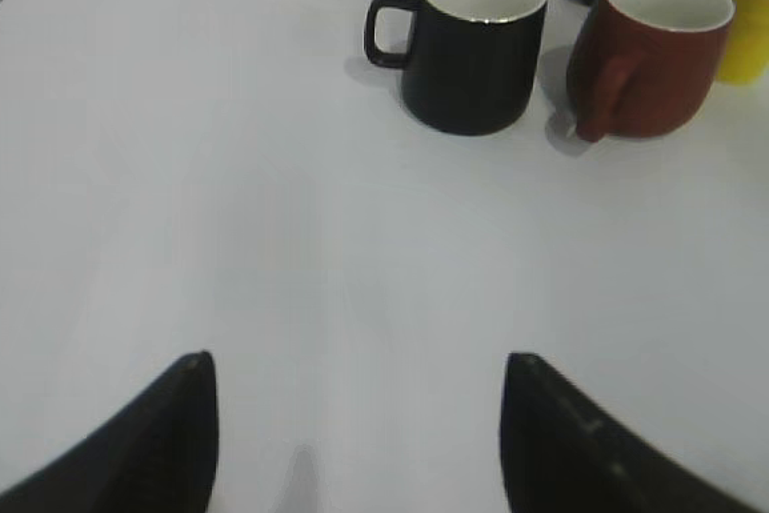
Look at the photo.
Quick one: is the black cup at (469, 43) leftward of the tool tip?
no
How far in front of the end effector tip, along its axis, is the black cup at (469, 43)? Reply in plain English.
The approach-axis offset between the TCP and the black cup at (469, 43) is 0.312 m.
